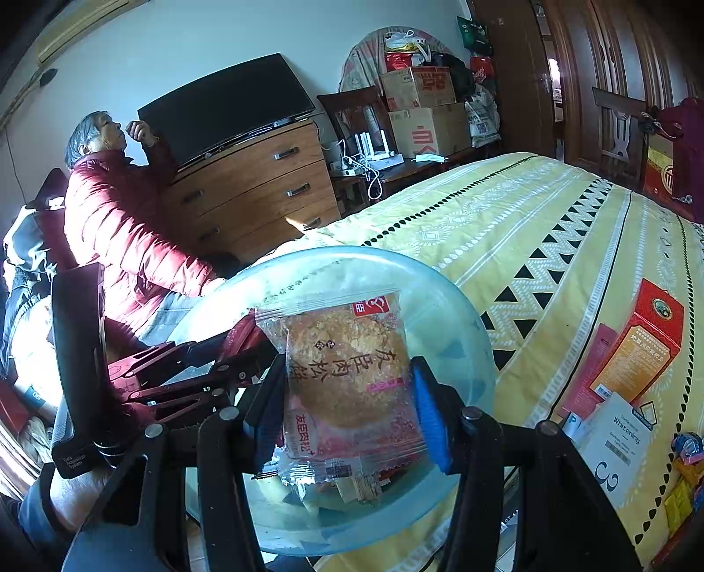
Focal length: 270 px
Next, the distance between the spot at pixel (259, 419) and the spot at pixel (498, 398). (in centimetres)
Estimated: 29.6 cm.
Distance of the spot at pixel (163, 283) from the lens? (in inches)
I'd say 20.7 in.
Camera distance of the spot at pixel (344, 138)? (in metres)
1.374 m.
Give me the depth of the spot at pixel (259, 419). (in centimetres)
Looks like 7.2 cm.
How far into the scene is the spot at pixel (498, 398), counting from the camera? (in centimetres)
It's roughly 26.9 cm from the lens.
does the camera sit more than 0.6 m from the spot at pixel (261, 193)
Yep.
